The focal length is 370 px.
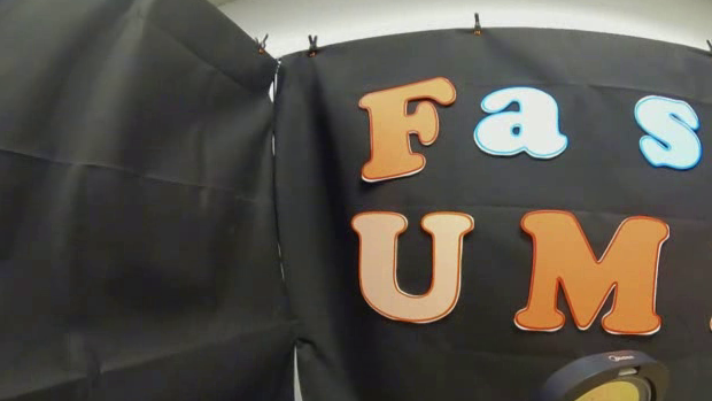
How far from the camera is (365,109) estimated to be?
1.09m

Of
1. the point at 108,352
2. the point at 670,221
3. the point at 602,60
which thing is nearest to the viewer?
the point at 108,352

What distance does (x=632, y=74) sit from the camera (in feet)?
2.54

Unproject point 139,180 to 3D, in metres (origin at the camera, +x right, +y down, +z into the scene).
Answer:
(-0.441, -0.068, 0.659)

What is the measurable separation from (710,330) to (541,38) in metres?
1.04

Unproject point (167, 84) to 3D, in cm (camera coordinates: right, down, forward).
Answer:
(-44.6, -32.8, 74.8)

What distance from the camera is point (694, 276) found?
586 millimetres

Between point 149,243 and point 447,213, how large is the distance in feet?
2.28

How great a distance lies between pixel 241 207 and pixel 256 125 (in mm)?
315

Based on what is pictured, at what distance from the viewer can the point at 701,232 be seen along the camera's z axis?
0.60 metres

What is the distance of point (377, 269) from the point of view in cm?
97.5

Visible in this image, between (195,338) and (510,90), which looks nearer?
(195,338)

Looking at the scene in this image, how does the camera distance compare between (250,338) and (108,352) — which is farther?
(250,338)

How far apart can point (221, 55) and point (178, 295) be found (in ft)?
2.41

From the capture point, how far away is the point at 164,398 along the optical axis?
555mm

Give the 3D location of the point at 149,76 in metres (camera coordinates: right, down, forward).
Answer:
(-0.465, -0.338, 0.691)

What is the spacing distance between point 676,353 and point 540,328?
1.254 ft

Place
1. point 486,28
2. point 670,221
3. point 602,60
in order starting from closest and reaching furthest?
point 670,221 < point 602,60 < point 486,28

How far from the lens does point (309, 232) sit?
109.8 centimetres

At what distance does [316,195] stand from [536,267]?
674mm

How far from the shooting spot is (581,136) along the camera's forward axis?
0.81 meters

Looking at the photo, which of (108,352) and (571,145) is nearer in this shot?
(108,352)

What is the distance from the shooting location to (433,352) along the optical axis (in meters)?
0.86
